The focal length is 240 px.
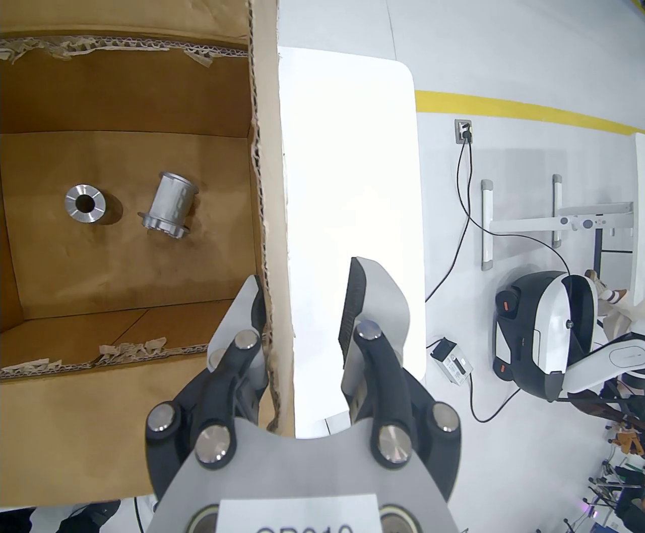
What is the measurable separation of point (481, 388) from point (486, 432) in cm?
28.0

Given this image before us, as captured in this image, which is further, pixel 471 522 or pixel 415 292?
pixel 471 522

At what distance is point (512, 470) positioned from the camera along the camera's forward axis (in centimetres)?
145.5

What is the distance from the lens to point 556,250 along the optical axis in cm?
146.3

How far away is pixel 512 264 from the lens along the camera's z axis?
4.422ft

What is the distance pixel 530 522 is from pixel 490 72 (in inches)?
118.67

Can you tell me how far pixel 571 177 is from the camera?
1.474 m

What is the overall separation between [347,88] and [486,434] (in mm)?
1836

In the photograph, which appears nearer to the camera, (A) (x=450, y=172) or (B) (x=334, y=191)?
(B) (x=334, y=191)

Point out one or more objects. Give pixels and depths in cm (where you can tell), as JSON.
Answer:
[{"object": "flanged sleeve", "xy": [169, 203], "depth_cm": 29.7}, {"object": "short ring", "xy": [86, 203]}]

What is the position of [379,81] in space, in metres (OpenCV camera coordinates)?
(0.108, -0.315, 0.382)

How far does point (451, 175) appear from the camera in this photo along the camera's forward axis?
1163 mm

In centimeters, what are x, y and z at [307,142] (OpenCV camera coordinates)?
(-1.0, -19.2, 35.9)

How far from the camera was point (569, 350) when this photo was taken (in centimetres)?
106.7

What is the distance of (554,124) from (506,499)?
2.435 m

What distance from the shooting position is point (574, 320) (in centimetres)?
107.1

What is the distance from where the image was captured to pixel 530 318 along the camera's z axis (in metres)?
1.121

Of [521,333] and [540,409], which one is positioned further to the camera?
[540,409]
